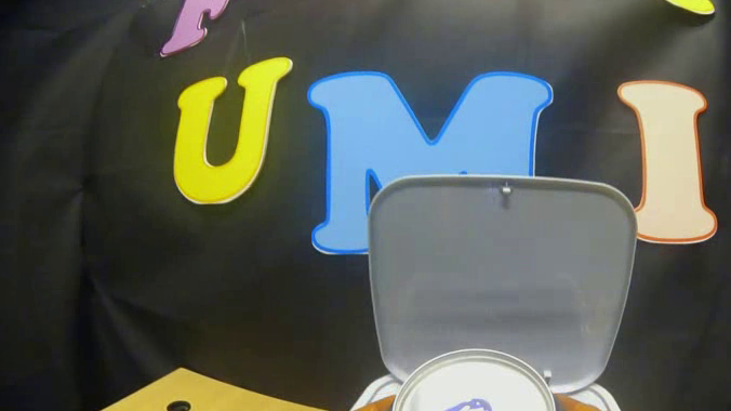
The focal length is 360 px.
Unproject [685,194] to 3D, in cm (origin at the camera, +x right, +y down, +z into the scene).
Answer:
(45.2, -4.1, 34.1)

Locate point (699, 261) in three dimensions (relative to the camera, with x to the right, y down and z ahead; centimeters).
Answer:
(48.9, 7.7, 32.7)

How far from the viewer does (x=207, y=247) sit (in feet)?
1.98

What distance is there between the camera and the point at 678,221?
344 mm

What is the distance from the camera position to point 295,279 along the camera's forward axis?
0.54 m

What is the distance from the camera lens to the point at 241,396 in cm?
58.3

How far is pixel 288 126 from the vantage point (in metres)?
0.54

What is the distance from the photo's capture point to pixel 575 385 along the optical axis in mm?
205

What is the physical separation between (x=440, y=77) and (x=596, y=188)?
0.35m

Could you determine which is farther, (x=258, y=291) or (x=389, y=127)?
(x=258, y=291)

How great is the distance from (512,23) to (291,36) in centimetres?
38.3

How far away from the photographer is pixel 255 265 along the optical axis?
562 millimetres

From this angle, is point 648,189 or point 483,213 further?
point 648,189

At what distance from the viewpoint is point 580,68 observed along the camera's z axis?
40.2cm

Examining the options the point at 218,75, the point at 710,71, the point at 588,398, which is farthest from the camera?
the point at 218,75

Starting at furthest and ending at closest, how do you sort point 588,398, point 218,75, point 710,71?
point 218,75
point 710,71
point 588,398

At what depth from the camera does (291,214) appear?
0.54 m

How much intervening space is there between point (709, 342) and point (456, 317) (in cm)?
50.6

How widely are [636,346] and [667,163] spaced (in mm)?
332

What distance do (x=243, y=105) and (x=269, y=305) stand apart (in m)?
0.40

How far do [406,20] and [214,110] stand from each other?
388 mm

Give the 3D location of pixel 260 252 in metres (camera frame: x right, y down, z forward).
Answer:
(-0.181, 0.081, 0.558)
